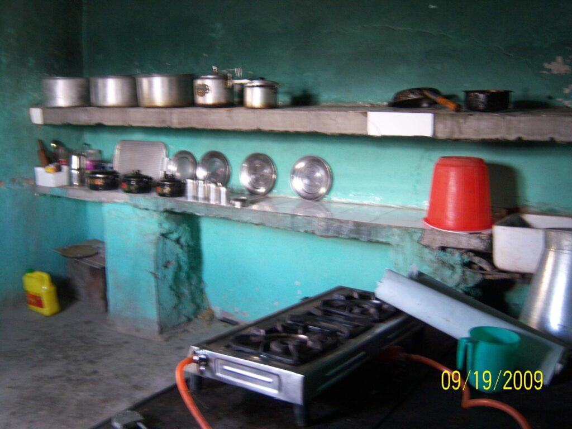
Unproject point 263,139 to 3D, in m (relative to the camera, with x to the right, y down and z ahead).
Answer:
(-0.16, -0.52, 3.75)

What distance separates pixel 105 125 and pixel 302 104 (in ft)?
6.46

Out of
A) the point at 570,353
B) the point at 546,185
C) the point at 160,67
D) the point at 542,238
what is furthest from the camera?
the point at 160,67

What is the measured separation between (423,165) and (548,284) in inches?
58.1

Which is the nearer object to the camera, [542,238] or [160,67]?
[542,238]

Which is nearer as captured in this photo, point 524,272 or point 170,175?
point 524,272

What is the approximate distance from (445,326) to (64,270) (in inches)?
160

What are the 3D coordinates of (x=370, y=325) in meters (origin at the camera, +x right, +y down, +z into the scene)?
(0.27, 0.35, 1.69)

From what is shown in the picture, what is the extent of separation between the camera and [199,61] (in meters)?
3.93

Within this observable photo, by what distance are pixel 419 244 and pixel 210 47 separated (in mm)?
2135

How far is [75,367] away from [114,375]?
0.32m

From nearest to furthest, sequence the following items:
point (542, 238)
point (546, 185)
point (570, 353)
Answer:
1. point (570, 353)
2. point (542, 238)
3. point (546, 185)

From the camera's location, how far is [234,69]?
12.2 ft

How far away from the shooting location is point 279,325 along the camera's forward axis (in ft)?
5.55

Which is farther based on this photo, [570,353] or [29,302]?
[29,302]

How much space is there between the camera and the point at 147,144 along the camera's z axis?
171 inches

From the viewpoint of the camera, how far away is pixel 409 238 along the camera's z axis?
9.11 ft

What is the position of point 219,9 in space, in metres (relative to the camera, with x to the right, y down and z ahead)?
(-0.47, -1.44, 3.76)

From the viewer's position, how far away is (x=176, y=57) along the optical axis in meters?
4.04

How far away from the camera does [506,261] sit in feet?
7.94

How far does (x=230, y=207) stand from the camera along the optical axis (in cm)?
341

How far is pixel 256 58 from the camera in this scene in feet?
12.0

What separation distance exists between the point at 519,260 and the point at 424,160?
95 centimetres
